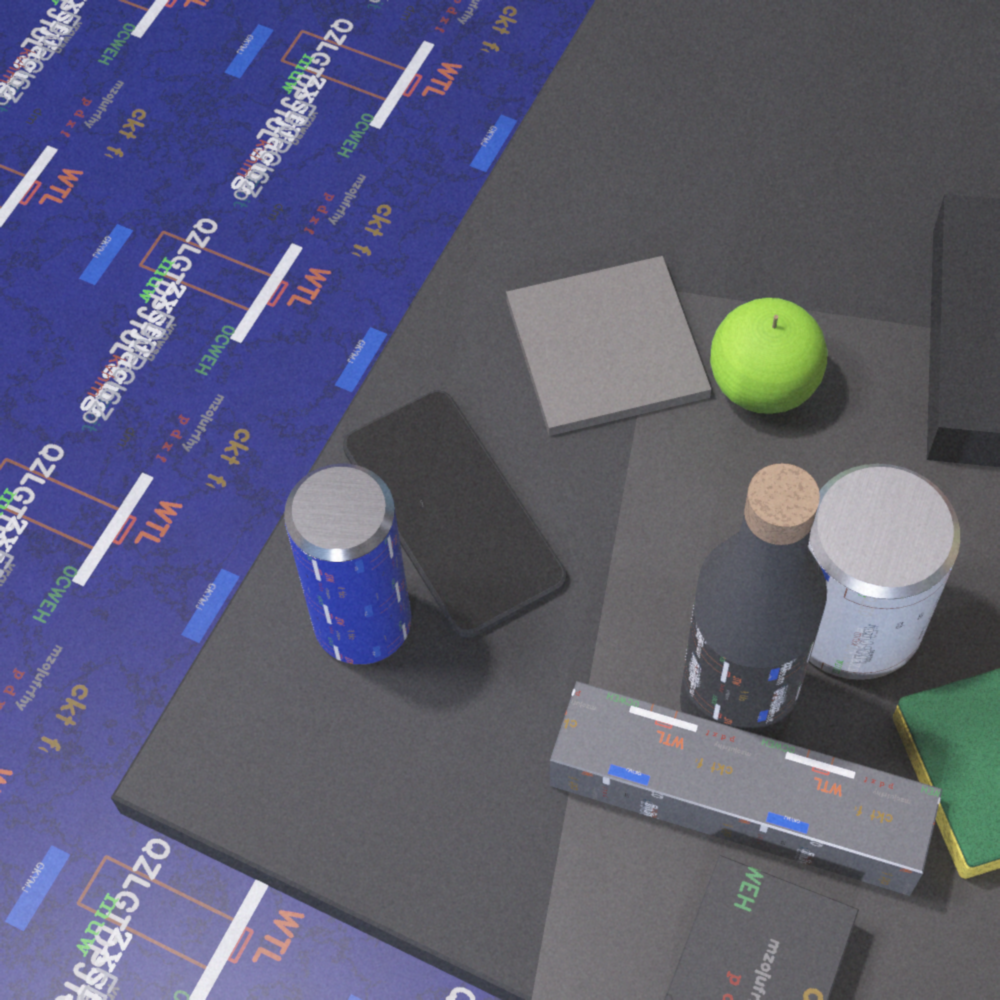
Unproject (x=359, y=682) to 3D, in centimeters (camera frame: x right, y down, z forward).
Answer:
(-7.5, 9.7, 102.0)

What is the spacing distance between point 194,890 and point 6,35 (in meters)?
1.126

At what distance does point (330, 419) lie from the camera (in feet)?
6.880

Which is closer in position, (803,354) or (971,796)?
(971,796)

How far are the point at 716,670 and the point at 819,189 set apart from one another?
14.92 inches

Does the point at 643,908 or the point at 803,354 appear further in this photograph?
the point at 803,354

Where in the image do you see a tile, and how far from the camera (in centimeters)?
(607, 345), 110.3 centimeters

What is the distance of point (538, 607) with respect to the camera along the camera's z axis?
103.8cm

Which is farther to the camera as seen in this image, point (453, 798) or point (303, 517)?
point (453, 798)

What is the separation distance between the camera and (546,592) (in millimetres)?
1034

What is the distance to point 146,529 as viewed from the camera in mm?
2039

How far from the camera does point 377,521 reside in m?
0.913

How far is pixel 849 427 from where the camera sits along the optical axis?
108.5 centimetres

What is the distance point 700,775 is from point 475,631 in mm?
151

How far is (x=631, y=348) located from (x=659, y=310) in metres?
0.031

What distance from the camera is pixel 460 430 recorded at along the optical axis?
1.081 metres

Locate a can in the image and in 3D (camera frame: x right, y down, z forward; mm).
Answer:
(349,562), at (-72, 30, 911)

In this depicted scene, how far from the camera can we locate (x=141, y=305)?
7.130ft

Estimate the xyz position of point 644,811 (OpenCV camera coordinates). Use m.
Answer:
(0.074, 0.159, 0.976)
